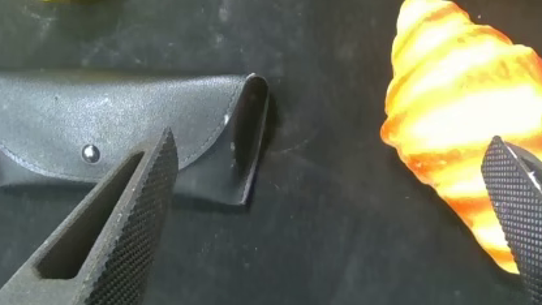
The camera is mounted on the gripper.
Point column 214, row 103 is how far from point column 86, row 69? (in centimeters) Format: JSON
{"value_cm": 8.6}

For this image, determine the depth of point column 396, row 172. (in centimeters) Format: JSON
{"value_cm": 23.0}

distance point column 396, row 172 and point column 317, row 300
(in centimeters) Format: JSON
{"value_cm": 8.2}

